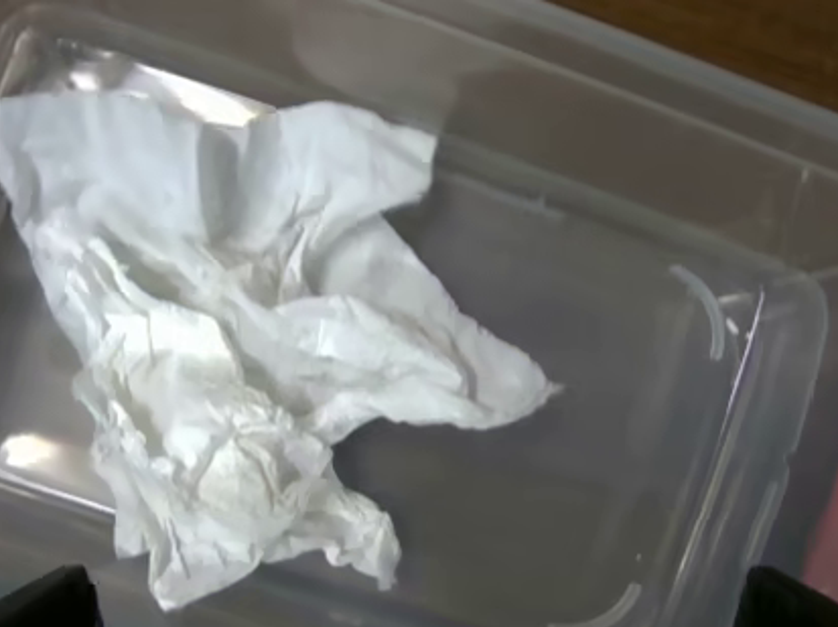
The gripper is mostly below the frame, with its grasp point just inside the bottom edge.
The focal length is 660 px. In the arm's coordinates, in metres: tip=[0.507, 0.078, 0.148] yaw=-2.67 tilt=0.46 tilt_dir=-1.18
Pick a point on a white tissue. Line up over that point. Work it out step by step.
White tissue: at (266, 327)
Where the gripper would land: (404, 458)
Error right in the image ≈ -0.047 m
Error up in the image ≈ 0.046 m
Image right, in the arm's axes = (cos(yaw), sin(yaw)) = (cos(-2.67), sin(-2.67)) = (-0.891, -0.454)
Image up, in the arm's axes = (-sin(yaw), cos(yaw)) = (0.454, -0.891)
Move = error right × image right + error up × image up = -0.047 × (-0.891, -0.454) + 0.046 × (0.454, -0.891) = (0.063, -0.020) m
New position = tip + move = (0.507, 0.078) + (0.063, -0.020) = (0.570, 0.058) m
Distance to move = √(0.063² + (-0.020)²) = 0.066 m
Lined up to begin with (within 0.02 m)? 0.066 ≥ 0.02, so no
